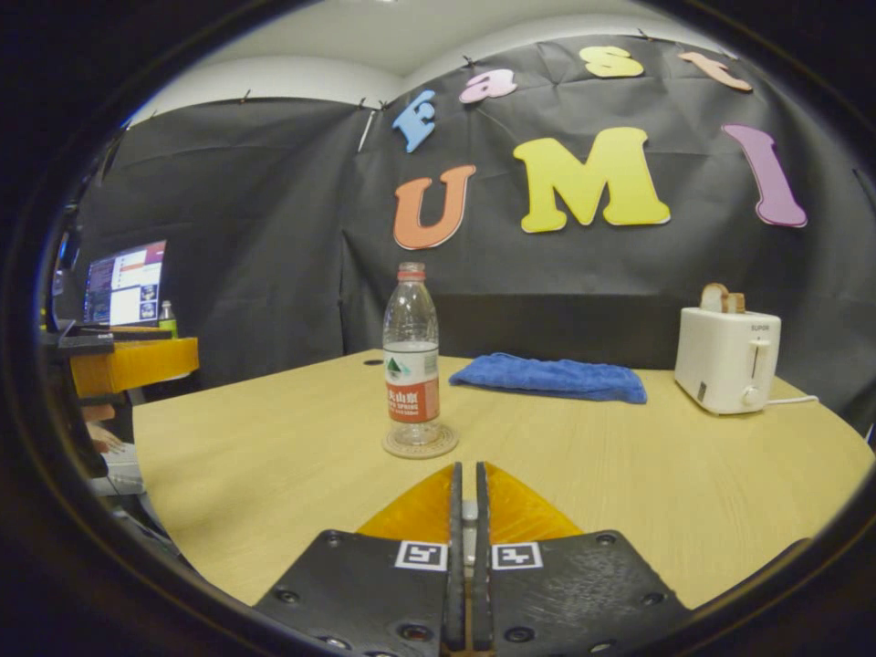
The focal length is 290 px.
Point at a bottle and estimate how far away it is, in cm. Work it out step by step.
Location: (411, 318)
Edge pixels: (384, 356), (437, 353)
Apparent size = √((437 − 384)² + (356 − 353)²) = 53 px
Real size ≈ 5.6 cm
Depth = focal length × real size / apparent size = 290 × 5.6 / 53 = 30.6 cm
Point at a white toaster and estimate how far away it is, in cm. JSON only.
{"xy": [715, 363], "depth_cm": 30.4}
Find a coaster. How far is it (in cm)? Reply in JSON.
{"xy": [440, 445], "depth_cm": 30.8}
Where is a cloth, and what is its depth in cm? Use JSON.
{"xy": [569, 380], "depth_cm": 49.0}
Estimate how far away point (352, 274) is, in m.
1.018
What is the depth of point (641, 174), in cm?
48.0
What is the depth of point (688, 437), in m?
0.267
